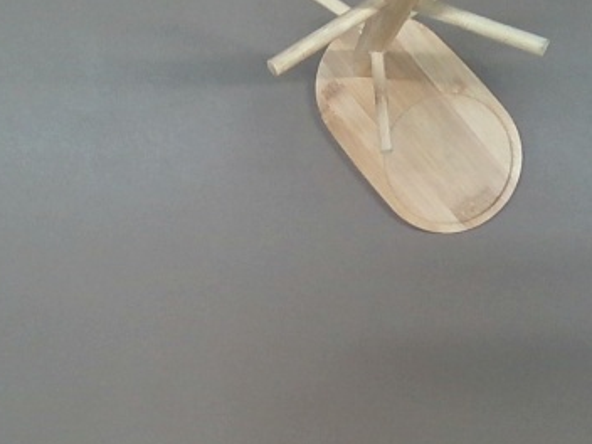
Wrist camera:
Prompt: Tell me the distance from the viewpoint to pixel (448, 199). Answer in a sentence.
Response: Seen from the camera, pixel (448, 199) lies at a depth of 61.1 centimeters.

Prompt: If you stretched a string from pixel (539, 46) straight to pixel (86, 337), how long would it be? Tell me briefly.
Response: From pixel (539, 46) to pixel (86, 337) it is 47.7 centimeters.

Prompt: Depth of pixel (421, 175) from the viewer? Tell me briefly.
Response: Along the camera's viewing axis, pixel (421, 175) is 61.0 centimeters out.

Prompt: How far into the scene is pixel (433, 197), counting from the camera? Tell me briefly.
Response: By my estimate, pixel (433, 197) is 61.1 centimeters from the camera.

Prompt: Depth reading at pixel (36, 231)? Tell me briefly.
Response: Pixel (36, 231) is at a depth of 62.3 centimeters.

